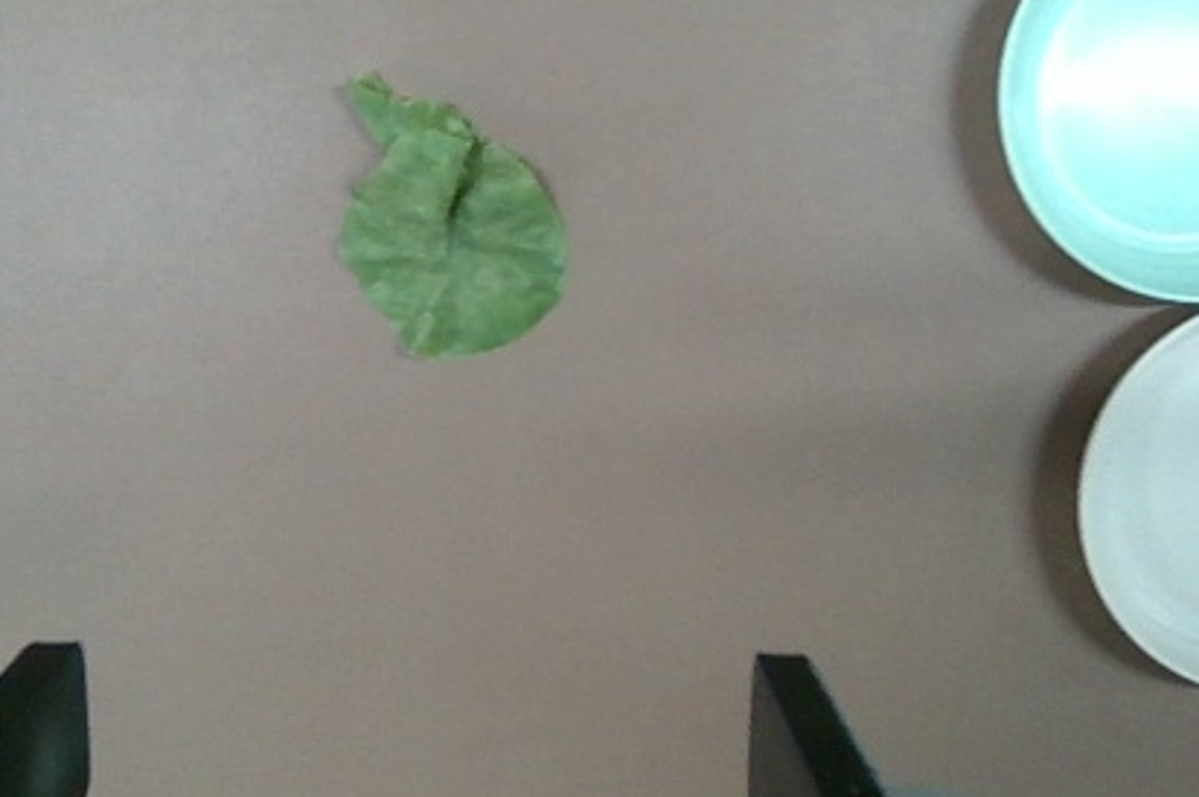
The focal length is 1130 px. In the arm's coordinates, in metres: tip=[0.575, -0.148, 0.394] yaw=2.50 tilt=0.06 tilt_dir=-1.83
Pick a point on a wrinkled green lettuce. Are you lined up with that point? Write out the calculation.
Wrinkled green lettuce: at (458, 228)
Spot straight below the gripper: (490, 378)
Offset right in the image ≈ -0.015 m
Offset up in the image ≈ 0.075 m
Image right, in the arm's axes = (cos(yaw), sin(yaw)) = (cos(2.50), sin(2.50)) = (-0.801, 0.598)
Image up, in the arm's axes = (-sin(yaw), cos(yaw)) = (-0.598, -0.801)
Move = offset right × image right + offset up × image up = -0.015 × (-0.801, 0.598) + 0.075 × (-0.598, -0.801) = (-0.033, -0.069) m
Target = tip + move = (0.575, -0.148) + (-0.033, -0.069) = (0.542, -0.217) m
Length of the move = √((-0.033)² + (-0.069)²) = 0.076 m
Lined up (within 0.02 m)? 0.076 ≥ 0.02, so no
